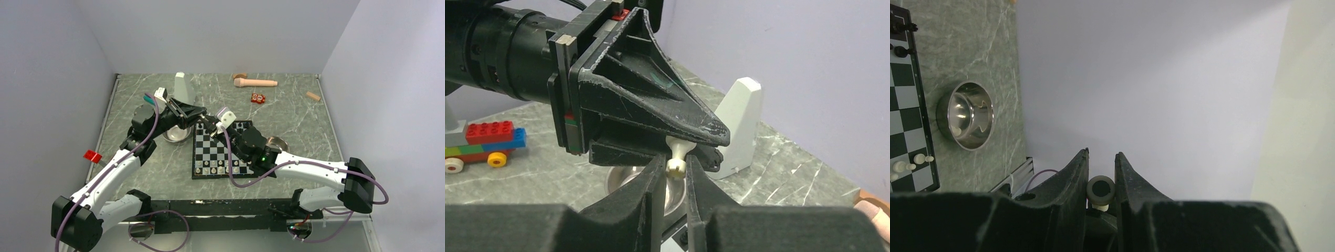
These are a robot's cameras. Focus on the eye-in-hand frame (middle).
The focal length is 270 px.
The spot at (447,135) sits 0.45 m from the camera.
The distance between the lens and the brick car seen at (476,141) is 0.47 m.
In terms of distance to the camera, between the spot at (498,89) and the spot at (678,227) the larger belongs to the spot at (678,227).
